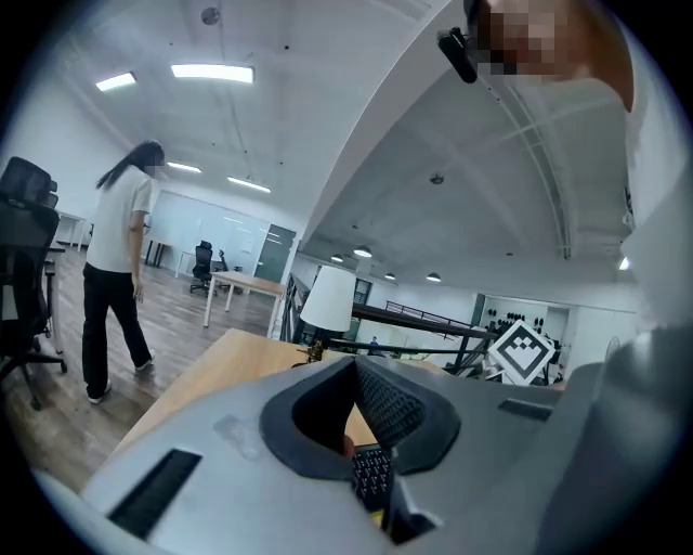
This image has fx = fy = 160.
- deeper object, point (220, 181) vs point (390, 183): point (220, 181)
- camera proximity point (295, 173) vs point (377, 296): point (295, 173)
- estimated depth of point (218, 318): 7.2ft
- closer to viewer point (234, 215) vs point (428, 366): point (428, 366)
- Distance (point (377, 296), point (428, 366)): 23.5ft
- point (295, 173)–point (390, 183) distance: 8.2ft
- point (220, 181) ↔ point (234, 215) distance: 3.8ft
